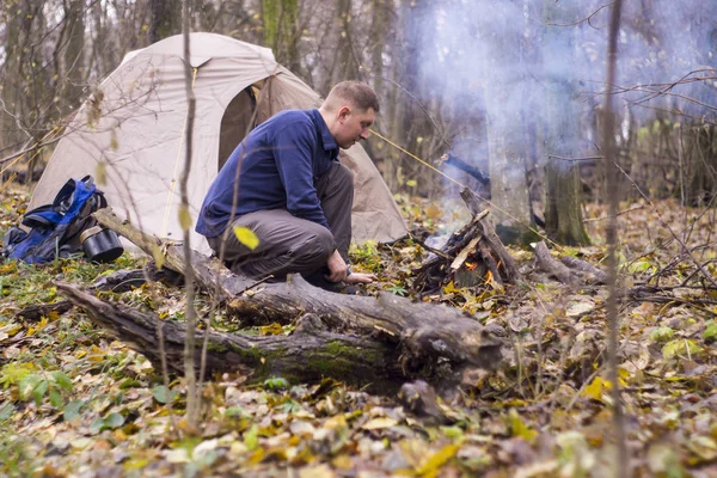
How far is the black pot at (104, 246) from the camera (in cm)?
484.0
